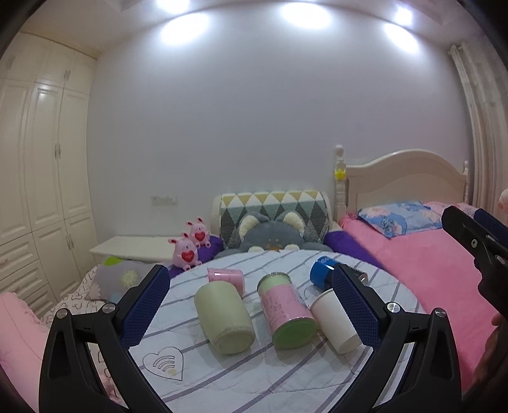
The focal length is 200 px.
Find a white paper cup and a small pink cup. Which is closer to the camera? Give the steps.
White paper cup: pixel (327, 310), depth ≈ 23.5 cm
Small pink cup: pixel (233, 277), depth ≈ 35.7 cm
Compare the depths: 23.5 < 35.7
Closer to the camera: white paper cup
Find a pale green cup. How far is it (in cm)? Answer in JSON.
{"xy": [226, 324], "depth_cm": 22.2}
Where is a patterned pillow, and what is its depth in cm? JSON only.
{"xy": [403, 218], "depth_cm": 96.4}
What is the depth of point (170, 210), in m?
1.435
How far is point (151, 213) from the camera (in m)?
1.458
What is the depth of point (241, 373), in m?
0.189
